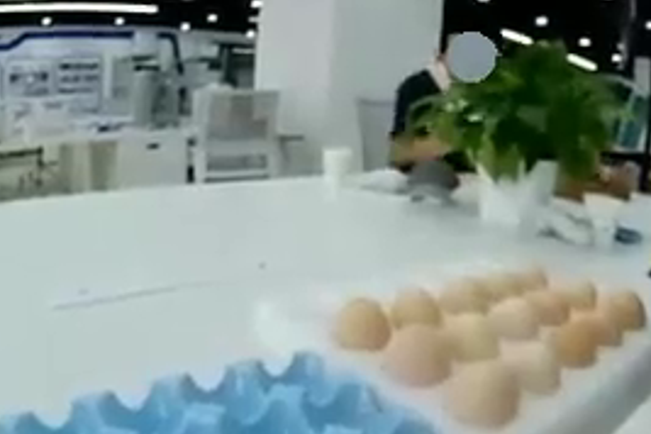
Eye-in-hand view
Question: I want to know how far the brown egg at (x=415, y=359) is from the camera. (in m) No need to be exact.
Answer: 0.30 meters

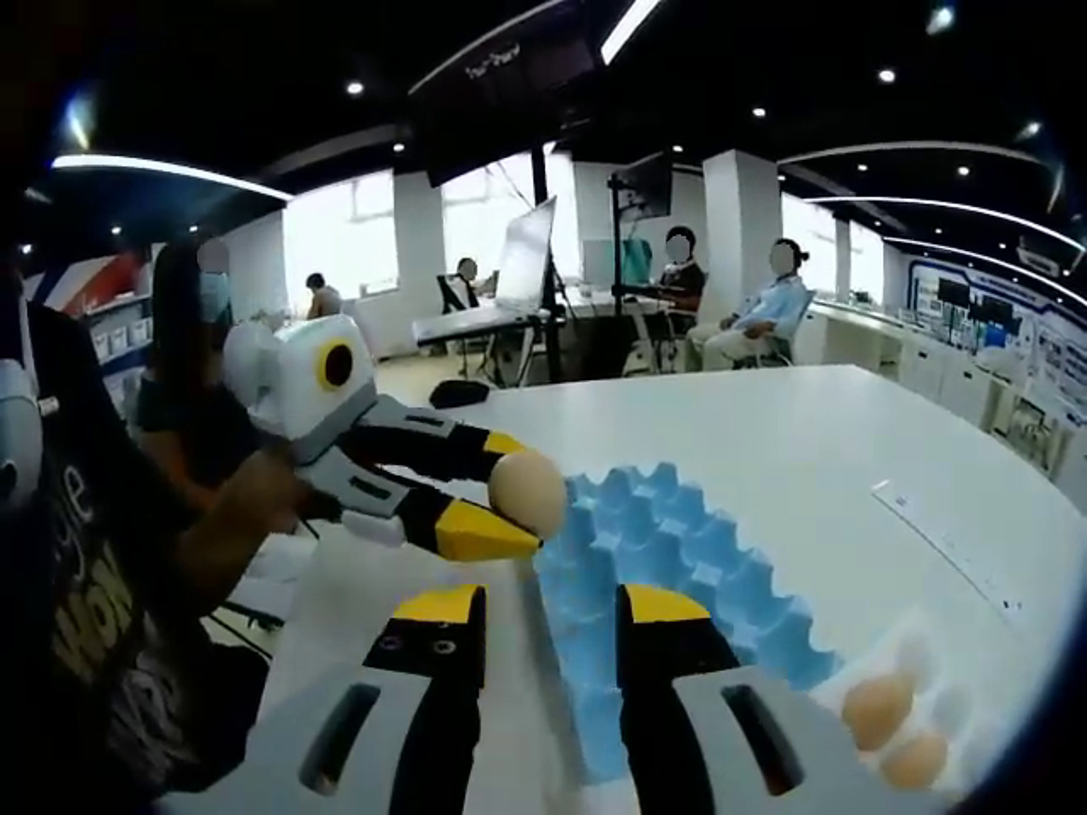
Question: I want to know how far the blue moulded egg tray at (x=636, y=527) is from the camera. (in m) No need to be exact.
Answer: 0.25 meters

